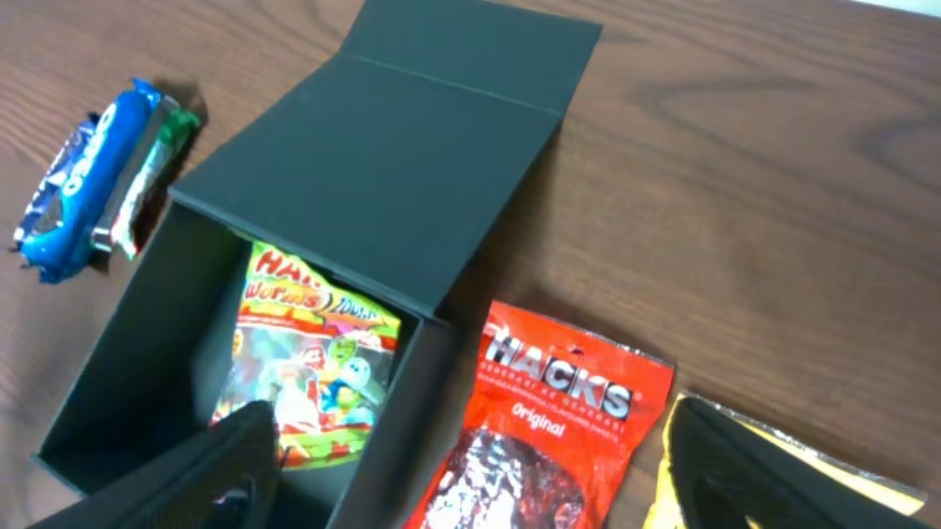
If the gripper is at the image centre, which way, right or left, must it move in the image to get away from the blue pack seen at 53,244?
right

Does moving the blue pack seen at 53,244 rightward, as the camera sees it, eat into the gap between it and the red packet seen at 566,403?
yes

